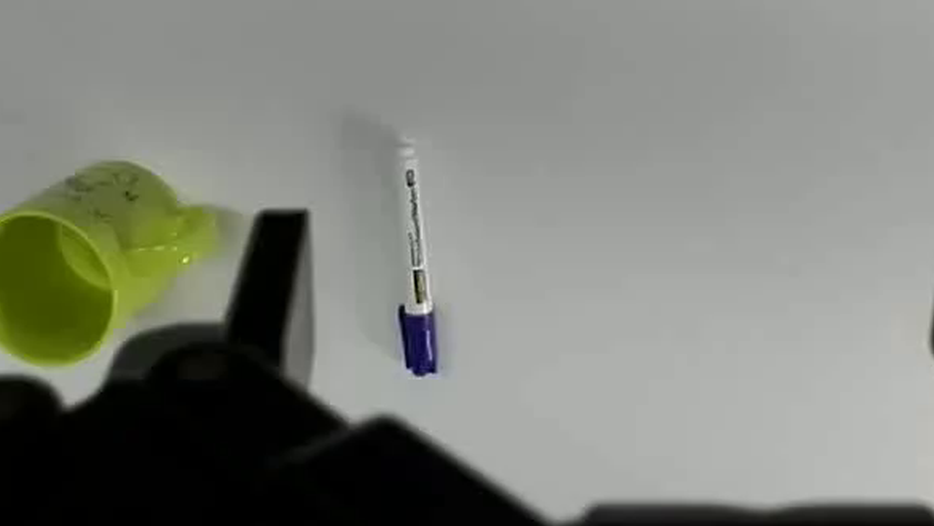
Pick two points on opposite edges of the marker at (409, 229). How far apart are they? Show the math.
Real size ≈ 13.4 cm
Endpoints: (403, 142), (421, 374)
Apparent size = √((421 - 403)² + (374 - 142)²) = 233 px
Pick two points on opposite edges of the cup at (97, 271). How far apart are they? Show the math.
Real size ≈ 7.8 cm
Endpoints: (35, 197), (133, 313)
Apparent size = √((133 - 35)² + (313 - 197)²) = 152 px
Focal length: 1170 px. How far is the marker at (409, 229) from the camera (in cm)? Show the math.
Distance = focal length × real size / apparent size = 1170 × 13.4 / 233 = 67.3 cm
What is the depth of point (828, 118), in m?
0.581
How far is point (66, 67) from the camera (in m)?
0.664
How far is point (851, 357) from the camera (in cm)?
61.1
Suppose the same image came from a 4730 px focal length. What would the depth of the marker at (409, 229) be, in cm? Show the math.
Distance = focal length × real size / apparent size = 4730 × 13.4 / 233 = 272.0 cm
